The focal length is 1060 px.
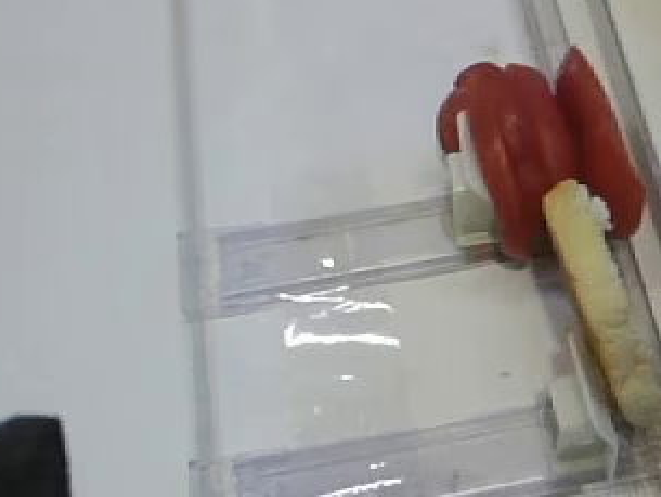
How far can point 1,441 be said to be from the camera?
111 mm

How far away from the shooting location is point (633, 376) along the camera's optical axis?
1.098 ft

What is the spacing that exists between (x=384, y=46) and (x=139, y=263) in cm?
15.3

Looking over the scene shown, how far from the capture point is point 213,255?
1.496 ft

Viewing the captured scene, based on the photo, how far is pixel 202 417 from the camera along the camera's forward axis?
419 mm

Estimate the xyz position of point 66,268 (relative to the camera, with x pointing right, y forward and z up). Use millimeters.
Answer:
(-111, 463, -8)

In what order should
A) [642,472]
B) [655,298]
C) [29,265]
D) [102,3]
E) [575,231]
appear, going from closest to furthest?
[575,231] → [642,472] → [655,298] → [29,265] → [102,3]

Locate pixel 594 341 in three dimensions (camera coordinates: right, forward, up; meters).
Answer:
(0.085, 0.337, -0.030)

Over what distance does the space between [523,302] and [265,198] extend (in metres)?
0.122

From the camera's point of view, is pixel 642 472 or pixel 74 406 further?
pixel 74 406

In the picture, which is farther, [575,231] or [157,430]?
[157,430]

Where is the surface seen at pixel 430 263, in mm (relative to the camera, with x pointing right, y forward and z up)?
(41, 439, -6)

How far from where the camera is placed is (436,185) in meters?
0.458

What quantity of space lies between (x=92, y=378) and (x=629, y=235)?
0.219m

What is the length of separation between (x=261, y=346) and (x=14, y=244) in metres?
0.122

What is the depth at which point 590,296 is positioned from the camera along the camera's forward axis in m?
0.331

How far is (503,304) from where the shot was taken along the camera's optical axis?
1.395 ft

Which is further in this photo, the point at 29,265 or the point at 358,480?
the point at 29,265

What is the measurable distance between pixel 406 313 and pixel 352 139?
9.1 centimetres

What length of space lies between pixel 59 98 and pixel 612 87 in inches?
10.08

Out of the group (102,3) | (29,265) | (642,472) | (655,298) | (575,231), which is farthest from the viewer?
(102,3)

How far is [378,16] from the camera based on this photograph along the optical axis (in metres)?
0.512

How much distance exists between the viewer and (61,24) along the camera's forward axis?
534 millimetres
